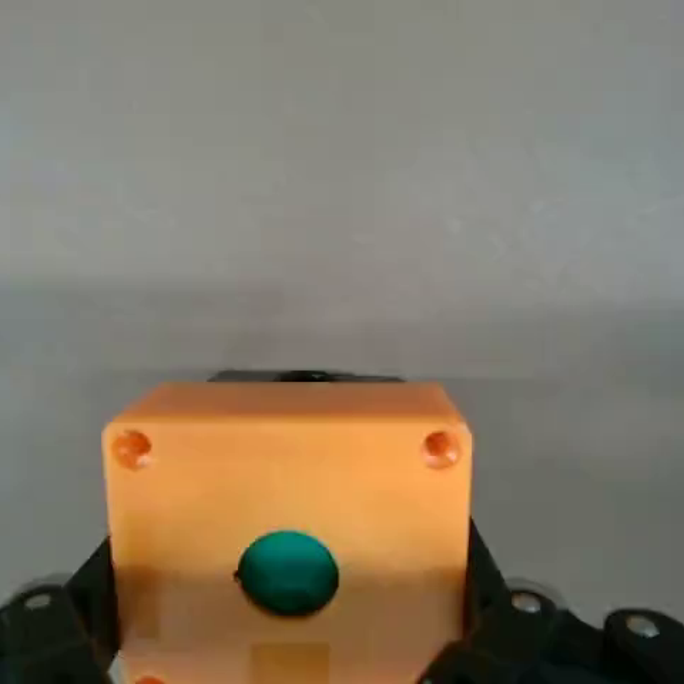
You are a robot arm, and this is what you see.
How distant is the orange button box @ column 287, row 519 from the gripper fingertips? Approximately 4.2 centimetres.
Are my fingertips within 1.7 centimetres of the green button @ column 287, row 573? No
